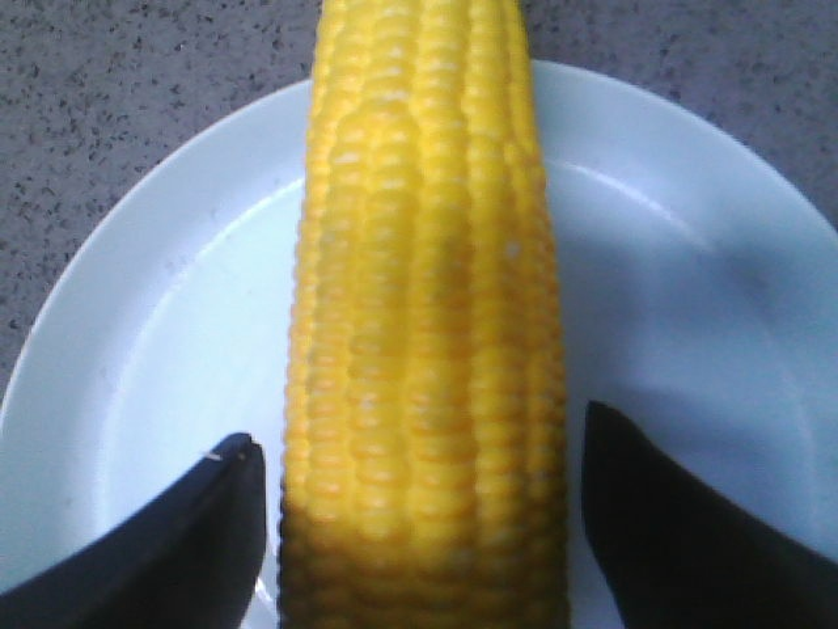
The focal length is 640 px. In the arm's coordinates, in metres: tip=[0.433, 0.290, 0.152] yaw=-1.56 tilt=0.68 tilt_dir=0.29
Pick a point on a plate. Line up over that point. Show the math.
Plate: at (699, 265)
Where the gripper would land: (431, 476)
Gap right in the picture ≈ 0.054 m
Gap up in the picture ≈ 0.043 m
Picture right, in the arm's axes = (cos(yaw), sin(yaw)) = (cos(-1.56), sin(-1.56)) = (0.011, -1.000)
Picture up, in the arm's axes = (-sin(yaw), cos(yaw)) = (1.000, 0.011)
Move = gap right · picture right + gap up · picture up = 0.054 · (0.011, -1.000) + 0.043 · (1.000, 0.011) = (0.044, -0.054) m
New position = tip + move = (0.433, 0.290) + (0.044, -0.054) = (0.477, 0.236) m
Distance to move = √(0.044² + (-0.054)²) = 0.070 m
Lined up already (within 0.02 m)? 0.070 ≥ 0.02, so no
